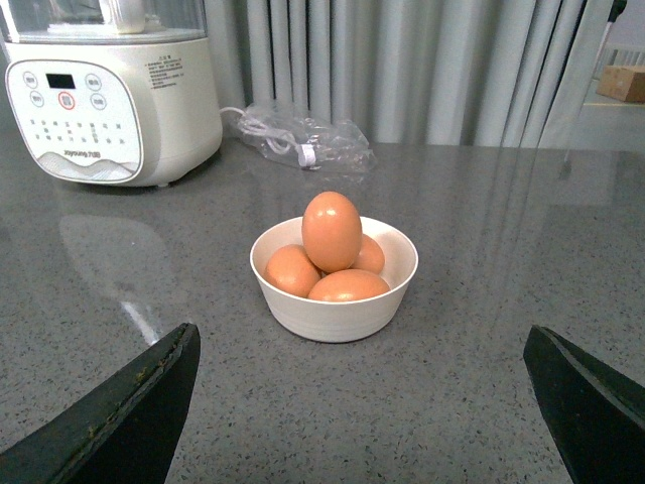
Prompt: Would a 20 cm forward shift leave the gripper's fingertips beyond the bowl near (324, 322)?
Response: Yes

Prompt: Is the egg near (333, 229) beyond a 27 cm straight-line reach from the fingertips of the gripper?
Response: No

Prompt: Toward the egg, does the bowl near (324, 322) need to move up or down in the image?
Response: up

